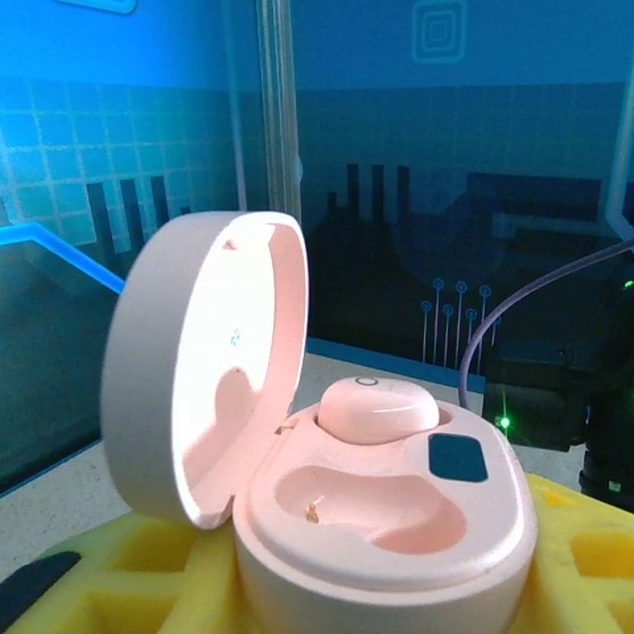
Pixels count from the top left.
> Check the length of the seated earbud at [362, 410]. Use centimetres. A rough figure will do.
2 cm
> Which is nearer to the camera, would you say: the seated earbud at [362, 410] or the rounded pink plastic charging case at [357, 542]?
The rounded pink plastic charging case
